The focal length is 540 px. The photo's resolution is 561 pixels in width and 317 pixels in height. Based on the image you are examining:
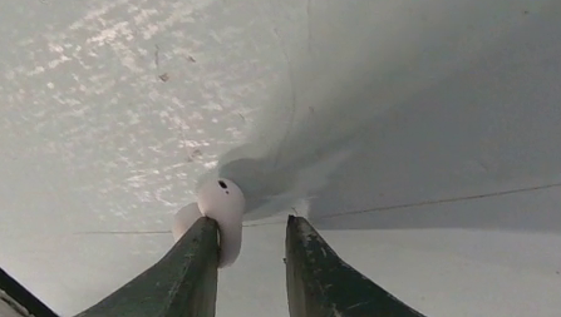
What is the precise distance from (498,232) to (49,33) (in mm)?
119

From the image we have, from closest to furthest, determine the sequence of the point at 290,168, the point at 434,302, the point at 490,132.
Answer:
the point at 490,132, the point at 290,168, the point at 434,302

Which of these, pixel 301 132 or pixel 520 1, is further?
pixel 301 132

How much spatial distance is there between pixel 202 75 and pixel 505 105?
0.065 m

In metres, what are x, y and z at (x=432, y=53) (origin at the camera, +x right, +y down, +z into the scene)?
(0.028, -0.019, 0.101)

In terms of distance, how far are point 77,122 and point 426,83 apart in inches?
4.01

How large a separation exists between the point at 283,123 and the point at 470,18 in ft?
0.161

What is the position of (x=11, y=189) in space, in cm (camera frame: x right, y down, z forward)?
(-10.5, 1.2, 20.5)

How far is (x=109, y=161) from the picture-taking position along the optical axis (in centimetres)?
16.5

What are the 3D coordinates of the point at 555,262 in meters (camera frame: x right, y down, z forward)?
(0.064, 0.024, 0.129)

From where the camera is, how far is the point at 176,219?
0.567 feet

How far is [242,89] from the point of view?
0.124 metres

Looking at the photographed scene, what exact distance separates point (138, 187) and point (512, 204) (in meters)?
0.109

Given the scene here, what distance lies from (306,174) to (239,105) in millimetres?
25

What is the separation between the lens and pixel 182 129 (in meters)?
0.142

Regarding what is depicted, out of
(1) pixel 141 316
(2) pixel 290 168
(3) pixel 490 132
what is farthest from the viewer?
(2) pixel 290 168

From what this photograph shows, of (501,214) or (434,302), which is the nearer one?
(501,214)

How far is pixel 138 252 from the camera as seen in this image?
204 mm

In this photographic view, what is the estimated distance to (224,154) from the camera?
0.143 metres

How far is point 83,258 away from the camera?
22.8cm

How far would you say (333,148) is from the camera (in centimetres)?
12.7

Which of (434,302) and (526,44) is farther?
(434,302)

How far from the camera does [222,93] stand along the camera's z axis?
127 millimetres
